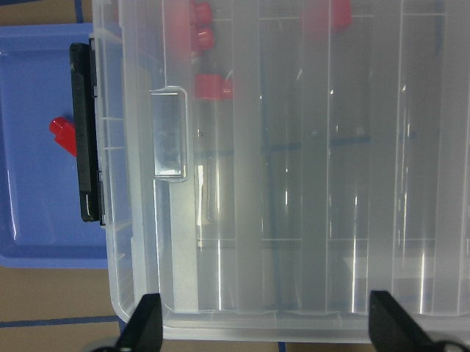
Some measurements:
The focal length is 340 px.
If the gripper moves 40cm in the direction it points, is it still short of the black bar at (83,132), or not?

no

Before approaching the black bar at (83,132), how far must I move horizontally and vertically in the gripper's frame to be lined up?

left 16.1cm, then up 8.1cm

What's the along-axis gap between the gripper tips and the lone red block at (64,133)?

29.5cm

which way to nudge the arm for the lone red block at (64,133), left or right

left

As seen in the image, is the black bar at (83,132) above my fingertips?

yes

